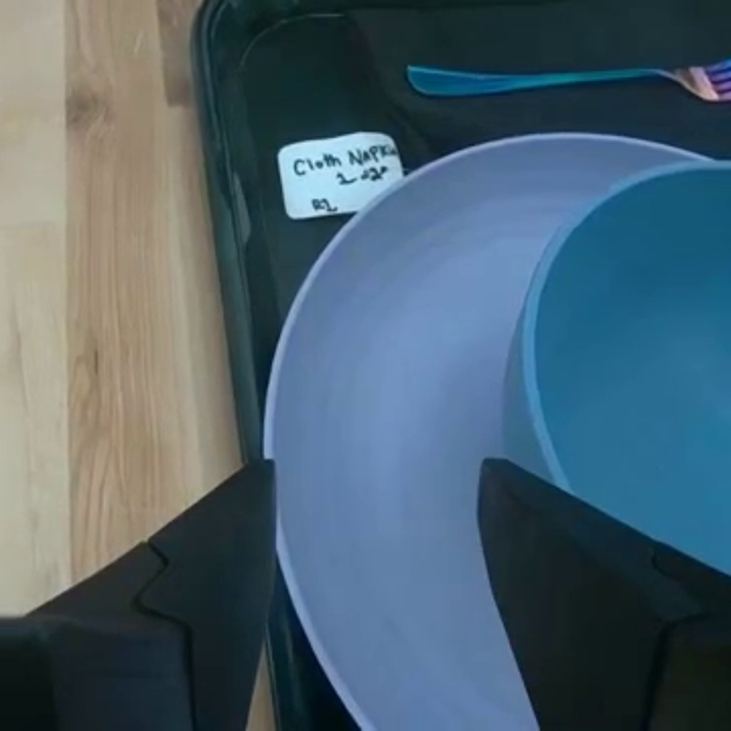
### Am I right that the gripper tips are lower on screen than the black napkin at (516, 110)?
Yes.

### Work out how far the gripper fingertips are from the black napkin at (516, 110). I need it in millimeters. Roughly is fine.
About 246mm.

